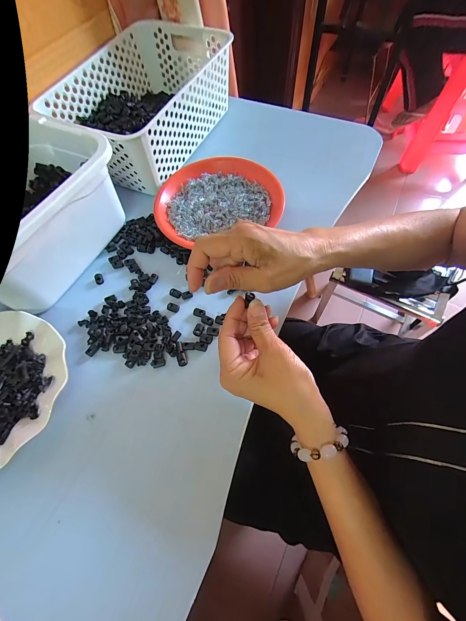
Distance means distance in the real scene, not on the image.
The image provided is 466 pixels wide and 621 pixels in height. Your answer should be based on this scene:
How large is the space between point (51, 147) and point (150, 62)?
1.005ft

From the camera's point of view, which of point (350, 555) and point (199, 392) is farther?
point (199, 392)

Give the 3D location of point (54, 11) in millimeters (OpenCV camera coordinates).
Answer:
(-275, -462, 426)

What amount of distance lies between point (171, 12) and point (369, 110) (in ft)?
5.035

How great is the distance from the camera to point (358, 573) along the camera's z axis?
23.4cm

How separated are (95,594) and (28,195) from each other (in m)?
0.498

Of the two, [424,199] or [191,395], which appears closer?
[191,395]

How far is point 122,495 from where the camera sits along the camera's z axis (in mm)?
274

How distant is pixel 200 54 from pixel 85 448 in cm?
65.7

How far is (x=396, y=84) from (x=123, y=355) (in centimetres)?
182.2

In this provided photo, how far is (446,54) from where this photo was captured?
105.3cm

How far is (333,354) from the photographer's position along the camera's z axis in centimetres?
48.6

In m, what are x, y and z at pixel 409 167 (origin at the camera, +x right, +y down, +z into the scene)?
(0.875, -0.712, 1.371)

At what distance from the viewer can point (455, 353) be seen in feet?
0.960

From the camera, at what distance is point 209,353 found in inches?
13.26

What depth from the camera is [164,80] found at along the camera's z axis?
0.565 m

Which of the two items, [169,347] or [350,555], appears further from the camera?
[169,347]

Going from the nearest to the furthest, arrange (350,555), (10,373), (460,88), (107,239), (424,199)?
1. (350,555)
2. (10,373)
3. (107,239)
4. (460,88)
5. (424,199)

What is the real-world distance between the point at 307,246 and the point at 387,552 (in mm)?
265

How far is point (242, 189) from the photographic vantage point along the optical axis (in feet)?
1.468

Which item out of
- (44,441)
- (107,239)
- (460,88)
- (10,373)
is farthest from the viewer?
(460,88)

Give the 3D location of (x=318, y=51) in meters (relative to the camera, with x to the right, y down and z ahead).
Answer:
(0.447, -1.346, 1.437)

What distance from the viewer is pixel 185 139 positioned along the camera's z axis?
0.461 m
